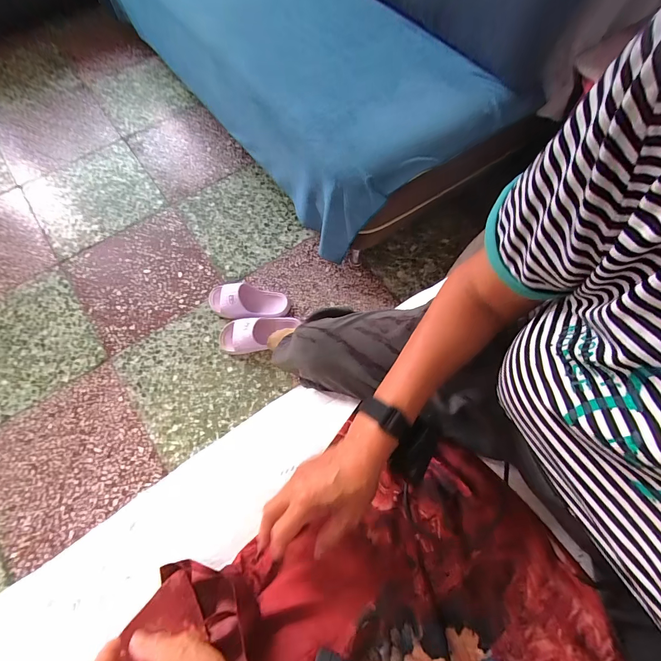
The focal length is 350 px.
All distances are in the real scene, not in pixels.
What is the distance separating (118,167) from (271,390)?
0.992 metres

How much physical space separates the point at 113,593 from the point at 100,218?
1.129 m

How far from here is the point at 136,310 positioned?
102.4cm

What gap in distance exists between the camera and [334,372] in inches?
19.56

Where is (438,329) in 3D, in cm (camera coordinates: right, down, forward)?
(11.7, -0.2, 37.5)

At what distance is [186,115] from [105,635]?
1.538m

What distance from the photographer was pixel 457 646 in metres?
0.366

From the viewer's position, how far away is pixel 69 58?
4.713ft

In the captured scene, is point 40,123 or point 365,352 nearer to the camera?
point 365,352

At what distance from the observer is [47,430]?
0.889 m

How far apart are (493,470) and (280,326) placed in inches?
26.40

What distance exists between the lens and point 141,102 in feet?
4.480

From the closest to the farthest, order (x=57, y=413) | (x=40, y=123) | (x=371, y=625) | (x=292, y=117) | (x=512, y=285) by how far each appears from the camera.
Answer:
(x=512, y=285) → (x=371, y=625) → (x=292, y=117) → (x=57, y=413) → (x=40, y=123)

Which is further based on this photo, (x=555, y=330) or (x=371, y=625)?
(x=371, y=625)

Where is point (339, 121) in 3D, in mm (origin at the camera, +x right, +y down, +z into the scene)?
(21, -471, 778)

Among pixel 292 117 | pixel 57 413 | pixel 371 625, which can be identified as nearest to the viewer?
pixel 371 625

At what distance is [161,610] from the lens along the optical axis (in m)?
0.374

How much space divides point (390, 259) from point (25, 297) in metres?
1.119

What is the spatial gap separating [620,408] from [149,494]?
61.3 centimetres

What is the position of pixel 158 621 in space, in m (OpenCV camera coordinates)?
(-0.184, 0.310, 0.368)

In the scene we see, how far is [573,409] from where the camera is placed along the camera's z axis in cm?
25.5

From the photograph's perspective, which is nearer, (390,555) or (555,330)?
(555,330)

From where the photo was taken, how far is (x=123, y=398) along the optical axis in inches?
36.42
